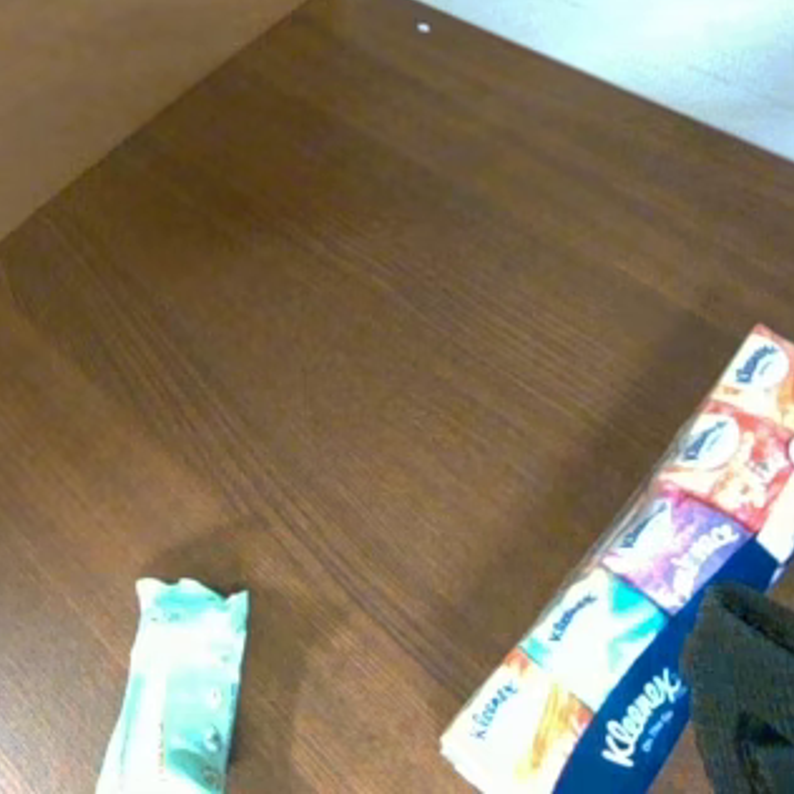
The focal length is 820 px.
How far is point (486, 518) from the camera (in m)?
0.448
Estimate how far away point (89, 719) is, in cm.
42.4
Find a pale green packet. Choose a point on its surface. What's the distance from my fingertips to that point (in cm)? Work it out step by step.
Where the fingertips would meet: at (284, 632), depth ≈ 9.5 cm
Pale green packet: at (177, 717), depth ≈ 38.1 cm
Forward = object depth − fingertip depth = 38.1 − 9.5 = 28.6 cm
Right of the fingertips ≈ -5.3 cm
Down from the fingertips ≈ 14.1 cm
Distance = √(forward² + right² + down²) = √(28.6² + (-5.3)² + 14.1²) = 32.3 cm
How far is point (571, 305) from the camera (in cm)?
51.4
